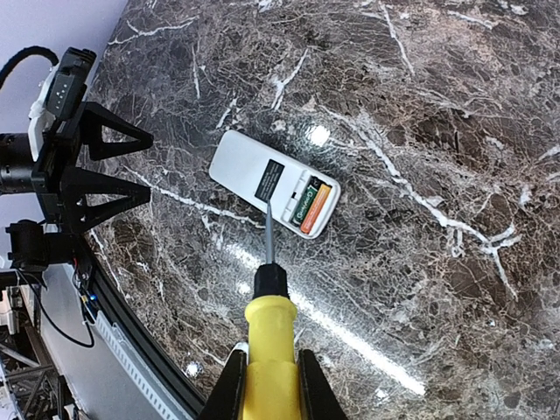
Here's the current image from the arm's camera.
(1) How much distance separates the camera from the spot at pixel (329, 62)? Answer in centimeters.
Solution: 25.2
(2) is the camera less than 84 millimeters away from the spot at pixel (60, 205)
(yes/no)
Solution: no
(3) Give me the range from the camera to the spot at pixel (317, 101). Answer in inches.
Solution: 10.2
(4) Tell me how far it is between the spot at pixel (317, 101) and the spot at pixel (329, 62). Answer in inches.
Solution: 1.6
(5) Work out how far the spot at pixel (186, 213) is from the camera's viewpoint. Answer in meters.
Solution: 0.342
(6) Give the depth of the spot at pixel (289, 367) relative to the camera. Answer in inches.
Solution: 3.1
